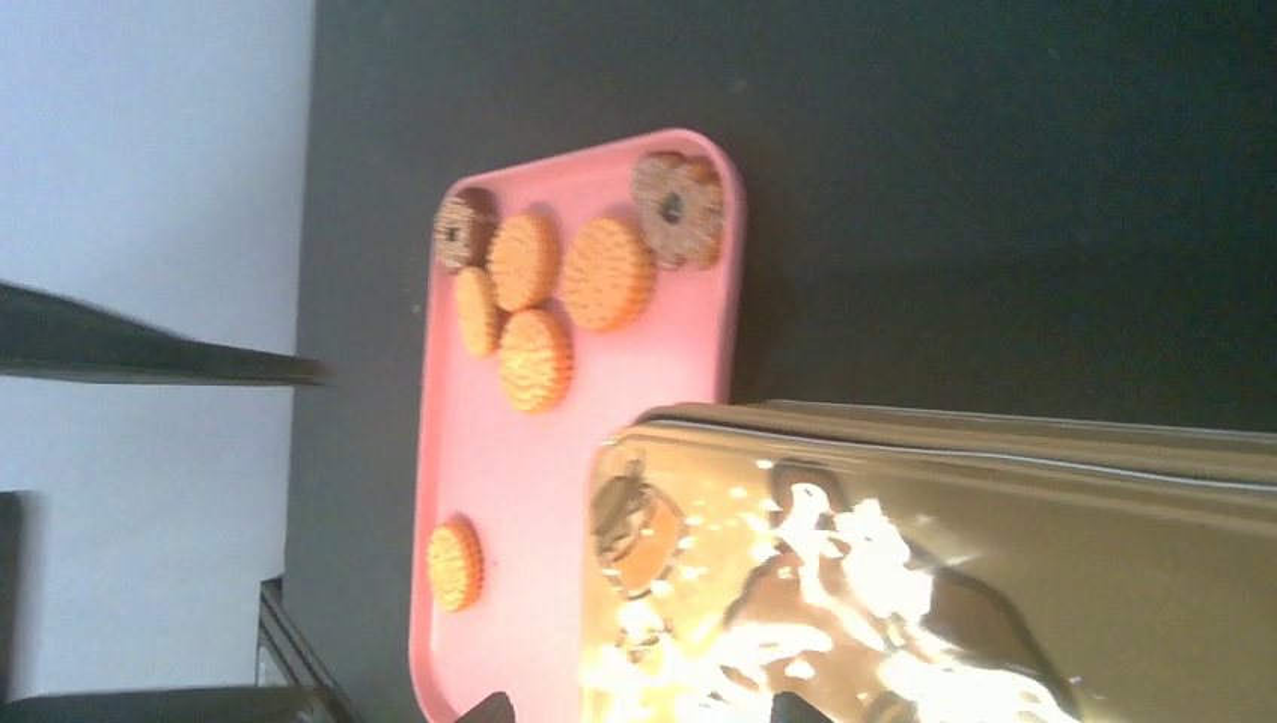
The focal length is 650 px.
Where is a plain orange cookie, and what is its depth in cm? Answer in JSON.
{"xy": [454, 556], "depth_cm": 34.8}
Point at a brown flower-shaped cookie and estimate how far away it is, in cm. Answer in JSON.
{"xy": [676, 187], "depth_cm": 23.2}
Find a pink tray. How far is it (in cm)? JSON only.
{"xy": [503, 473], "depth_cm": 33.1}
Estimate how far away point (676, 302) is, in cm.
24.4
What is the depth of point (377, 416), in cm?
46.7
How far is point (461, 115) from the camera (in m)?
0.382
